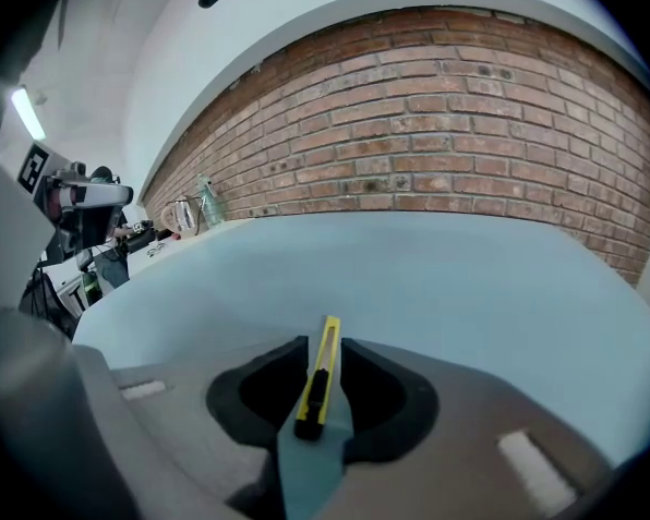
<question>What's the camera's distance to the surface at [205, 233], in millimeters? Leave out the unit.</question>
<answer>666</answer>
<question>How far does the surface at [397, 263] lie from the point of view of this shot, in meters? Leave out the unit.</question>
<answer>0.23</answer>
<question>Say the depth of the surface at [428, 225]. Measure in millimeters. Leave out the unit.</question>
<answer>338</answer>
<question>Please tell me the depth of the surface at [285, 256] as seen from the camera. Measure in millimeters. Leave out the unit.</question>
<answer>307</answer>
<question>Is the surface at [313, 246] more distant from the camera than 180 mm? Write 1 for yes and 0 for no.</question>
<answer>1</answer>
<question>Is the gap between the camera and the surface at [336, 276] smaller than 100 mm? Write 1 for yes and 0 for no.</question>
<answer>0</answer>
